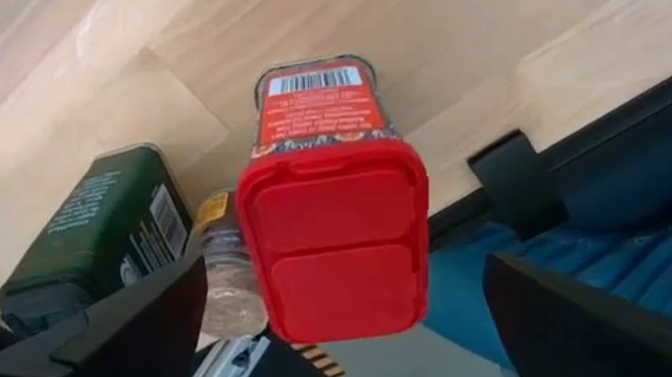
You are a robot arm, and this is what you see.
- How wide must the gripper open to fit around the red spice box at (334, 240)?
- 0.048 meters
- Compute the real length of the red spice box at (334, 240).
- 0.096 meters
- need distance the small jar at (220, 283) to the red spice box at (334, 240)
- 0.056 meters
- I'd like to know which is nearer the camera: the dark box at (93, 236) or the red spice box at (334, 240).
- the red spice box
